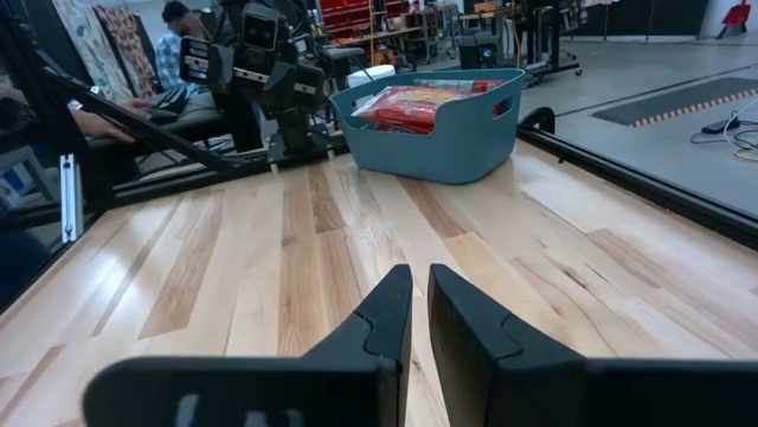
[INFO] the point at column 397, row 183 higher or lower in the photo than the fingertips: higher
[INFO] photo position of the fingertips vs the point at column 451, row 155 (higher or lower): lower
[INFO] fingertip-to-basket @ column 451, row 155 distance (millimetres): 424
